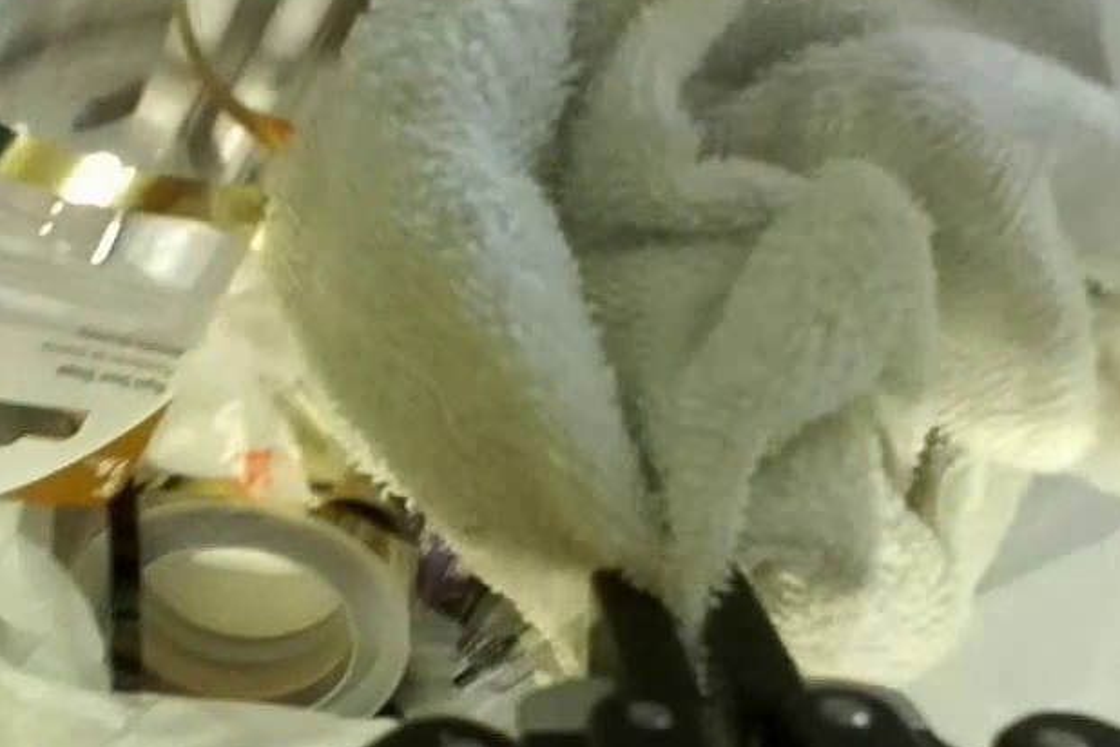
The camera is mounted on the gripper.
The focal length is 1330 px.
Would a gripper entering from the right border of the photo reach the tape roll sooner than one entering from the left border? no
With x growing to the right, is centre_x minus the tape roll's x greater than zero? yes
